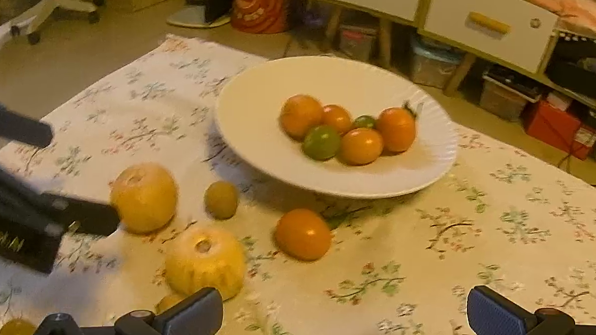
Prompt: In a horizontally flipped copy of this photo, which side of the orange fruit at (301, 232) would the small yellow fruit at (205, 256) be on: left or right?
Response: right

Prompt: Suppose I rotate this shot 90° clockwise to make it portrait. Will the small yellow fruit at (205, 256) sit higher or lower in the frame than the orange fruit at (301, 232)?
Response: higher

